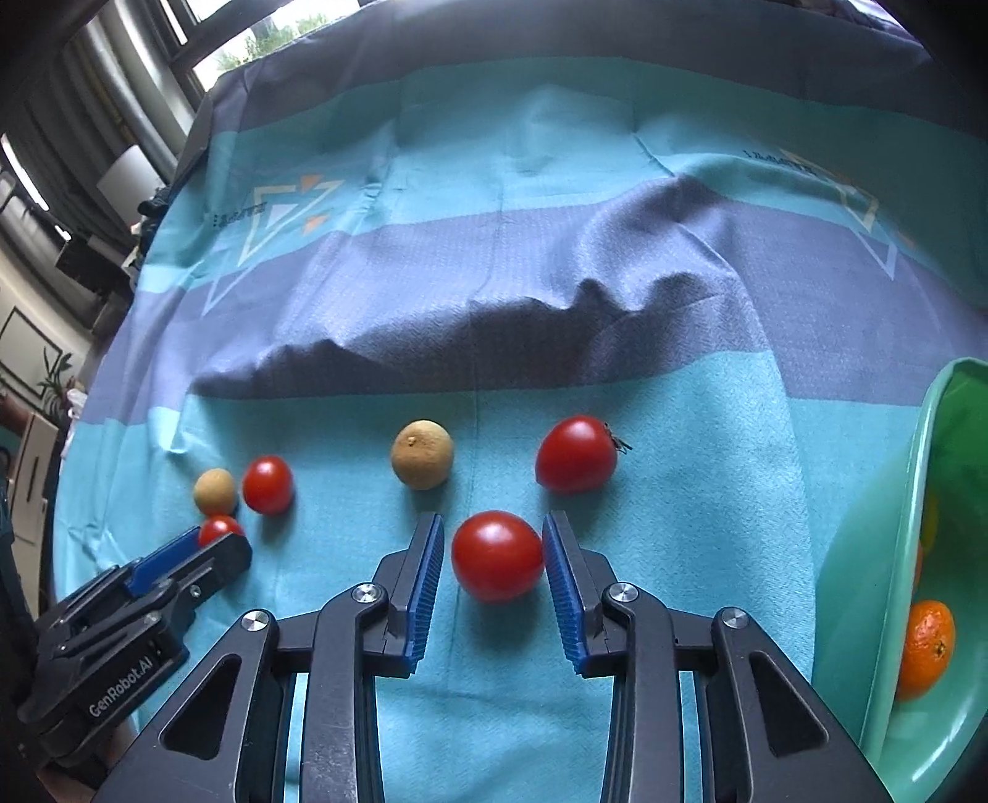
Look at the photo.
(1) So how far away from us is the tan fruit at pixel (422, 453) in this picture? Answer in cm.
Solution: The camera is 14.2 centimeters from the tan fruit at pixel (422, 453).
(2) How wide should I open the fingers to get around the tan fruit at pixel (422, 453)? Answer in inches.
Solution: Maybe 1.0 inches.
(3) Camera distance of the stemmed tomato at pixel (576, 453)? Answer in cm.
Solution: It's 12.9 centimeters away.
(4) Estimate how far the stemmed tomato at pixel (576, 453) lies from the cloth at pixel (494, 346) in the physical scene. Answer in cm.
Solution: Estimated: 5.7 centimeters.
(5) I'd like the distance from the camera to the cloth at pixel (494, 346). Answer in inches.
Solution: Roughly 6.1 inches from the viewpoint.
